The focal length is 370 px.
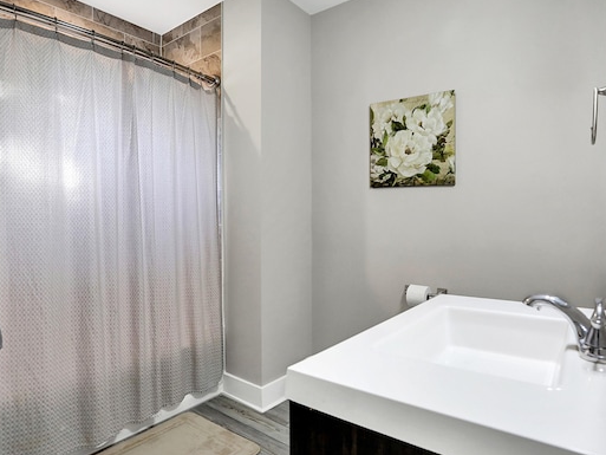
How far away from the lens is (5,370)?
1514 mm

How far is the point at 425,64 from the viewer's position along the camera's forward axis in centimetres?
205

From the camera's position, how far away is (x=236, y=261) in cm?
235

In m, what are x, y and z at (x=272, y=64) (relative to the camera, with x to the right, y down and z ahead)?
(-0.18, -0.98, 2.26)

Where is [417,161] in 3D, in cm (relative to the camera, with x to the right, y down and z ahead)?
(64, -37, 208)

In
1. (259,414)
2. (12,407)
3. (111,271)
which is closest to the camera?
(12,407)

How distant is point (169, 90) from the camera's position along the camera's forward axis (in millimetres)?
2145

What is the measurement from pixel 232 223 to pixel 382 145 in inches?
40.9

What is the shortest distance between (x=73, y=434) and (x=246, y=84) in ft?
6.56

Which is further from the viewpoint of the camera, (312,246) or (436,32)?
(312,246)

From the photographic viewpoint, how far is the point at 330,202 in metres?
2.45

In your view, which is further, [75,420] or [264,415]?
[264,415]

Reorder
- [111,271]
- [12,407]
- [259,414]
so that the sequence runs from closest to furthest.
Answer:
[12,407]
[111,271]
[259,414]

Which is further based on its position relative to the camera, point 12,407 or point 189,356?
point 189,356

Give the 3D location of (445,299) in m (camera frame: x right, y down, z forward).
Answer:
(0.58, 0.29, 1.50)

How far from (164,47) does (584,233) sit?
2.96 metres

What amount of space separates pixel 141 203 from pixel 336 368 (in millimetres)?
1550

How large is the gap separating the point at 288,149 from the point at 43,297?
1.49m

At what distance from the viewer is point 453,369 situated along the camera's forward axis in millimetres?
799

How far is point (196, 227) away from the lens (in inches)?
89.2

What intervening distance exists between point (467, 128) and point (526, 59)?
39cm

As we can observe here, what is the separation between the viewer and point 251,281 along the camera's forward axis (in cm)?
226

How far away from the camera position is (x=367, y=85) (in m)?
2.27
